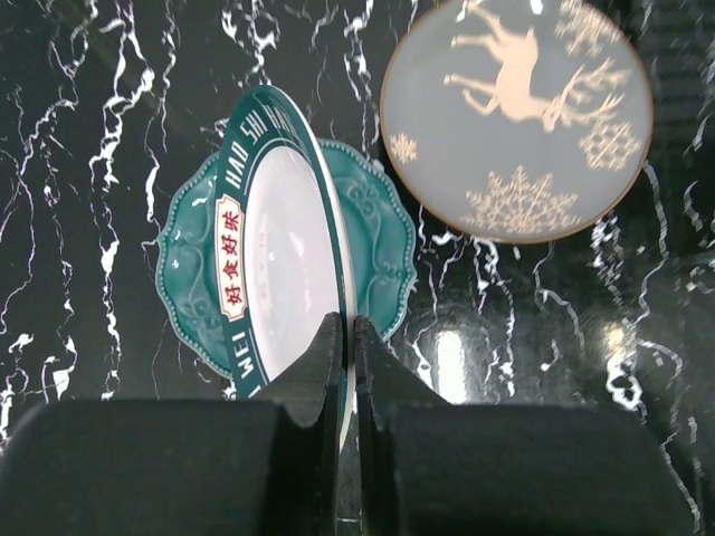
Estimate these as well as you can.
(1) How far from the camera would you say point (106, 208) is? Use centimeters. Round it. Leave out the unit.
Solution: 38
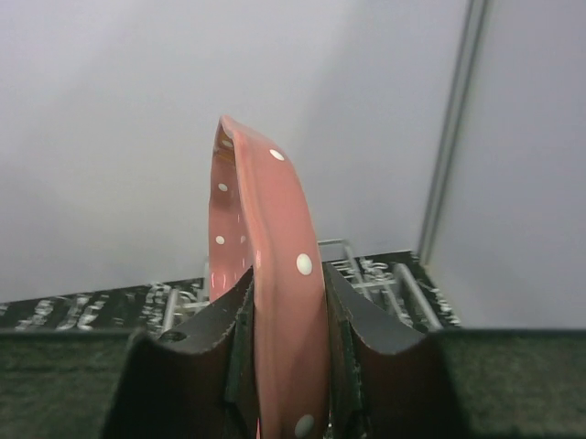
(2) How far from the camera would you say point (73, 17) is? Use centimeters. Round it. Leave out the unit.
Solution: 50
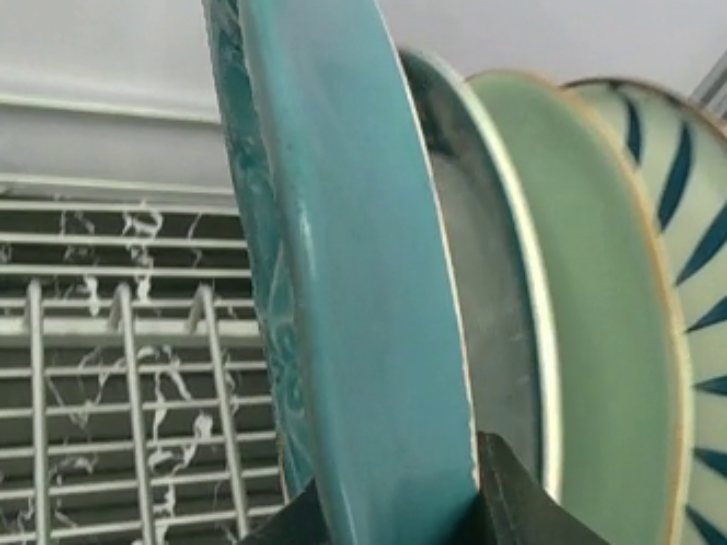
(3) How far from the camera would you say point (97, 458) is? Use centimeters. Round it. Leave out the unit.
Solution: 51
